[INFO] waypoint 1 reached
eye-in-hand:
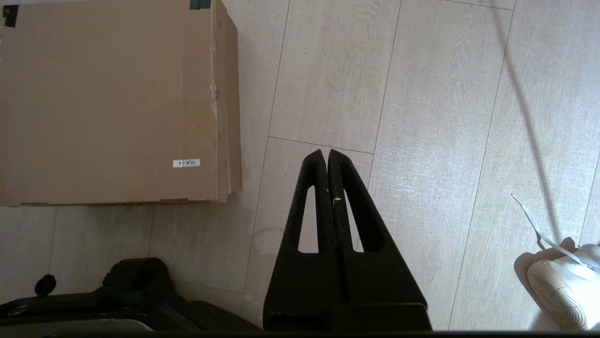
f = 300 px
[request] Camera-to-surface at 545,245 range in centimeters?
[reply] 56.5 cm, roughly.
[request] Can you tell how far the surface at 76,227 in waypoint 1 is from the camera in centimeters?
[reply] 60.5 cm or so.
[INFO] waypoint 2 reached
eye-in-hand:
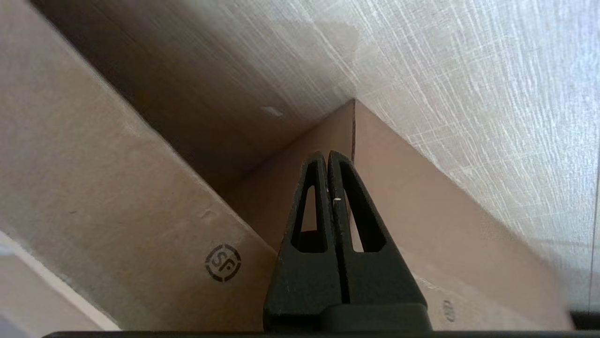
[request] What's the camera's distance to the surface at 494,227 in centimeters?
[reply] It's roughly 25.4 cm from the lens.
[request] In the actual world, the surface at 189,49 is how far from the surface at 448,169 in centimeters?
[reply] It comes to 20.0 cm.
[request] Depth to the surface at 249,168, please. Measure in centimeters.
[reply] 26.2 cm.
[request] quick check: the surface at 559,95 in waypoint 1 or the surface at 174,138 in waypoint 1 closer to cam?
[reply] Going with the surface at 174,138 in waypoint 1.
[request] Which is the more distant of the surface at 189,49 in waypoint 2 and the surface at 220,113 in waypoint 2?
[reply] The surface at 220,113 in waypoint 2.
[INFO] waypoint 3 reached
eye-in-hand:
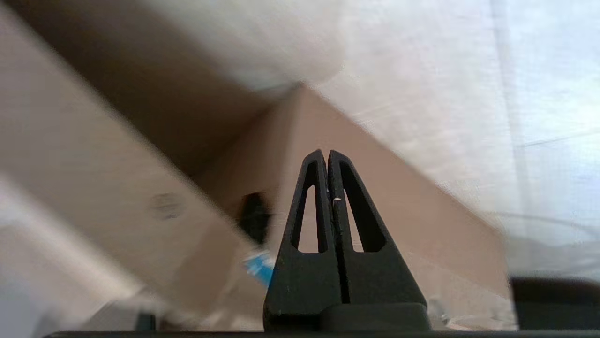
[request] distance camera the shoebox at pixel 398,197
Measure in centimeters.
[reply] Estimated at 23.3 cm.
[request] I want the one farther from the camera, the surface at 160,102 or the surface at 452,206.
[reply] The surface at 452,206 sits farther back.
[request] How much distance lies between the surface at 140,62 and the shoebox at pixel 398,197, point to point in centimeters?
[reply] I'd say 22.0 cm.
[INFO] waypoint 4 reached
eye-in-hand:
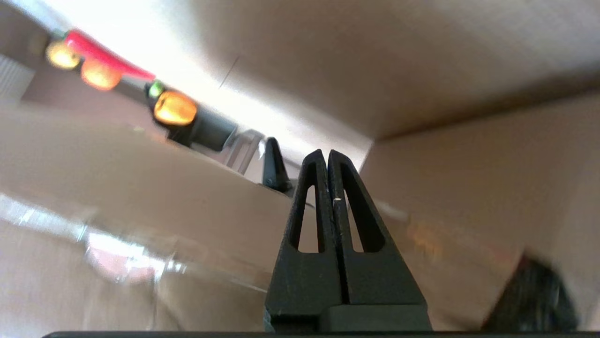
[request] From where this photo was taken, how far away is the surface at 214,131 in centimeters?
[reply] About 94.8 cm from the camera.
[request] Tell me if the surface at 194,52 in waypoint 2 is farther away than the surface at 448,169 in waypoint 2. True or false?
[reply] false
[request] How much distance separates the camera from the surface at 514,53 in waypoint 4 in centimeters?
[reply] 17.4 cm.
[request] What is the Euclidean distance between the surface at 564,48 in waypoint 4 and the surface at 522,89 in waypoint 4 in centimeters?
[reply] That's roughly 4.2 cm.
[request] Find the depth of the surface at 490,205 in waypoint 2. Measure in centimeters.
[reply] Estimated at 25.5 cm.
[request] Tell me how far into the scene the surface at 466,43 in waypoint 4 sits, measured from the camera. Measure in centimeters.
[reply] Roughly 18.5 cm from the viewpoint.
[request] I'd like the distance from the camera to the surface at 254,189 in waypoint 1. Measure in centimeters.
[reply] It's roughly 58.9 cm from the lens.
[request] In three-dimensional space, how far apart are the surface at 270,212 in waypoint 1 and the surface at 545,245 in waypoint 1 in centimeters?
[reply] I'd say 54.0 cm.
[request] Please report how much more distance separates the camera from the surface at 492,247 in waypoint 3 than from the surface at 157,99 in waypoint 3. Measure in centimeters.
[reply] Close to 7.2 cm.
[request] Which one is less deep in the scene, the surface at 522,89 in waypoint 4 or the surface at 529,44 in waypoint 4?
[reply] The surface at 529,44 in waypoint 4 sits closer.
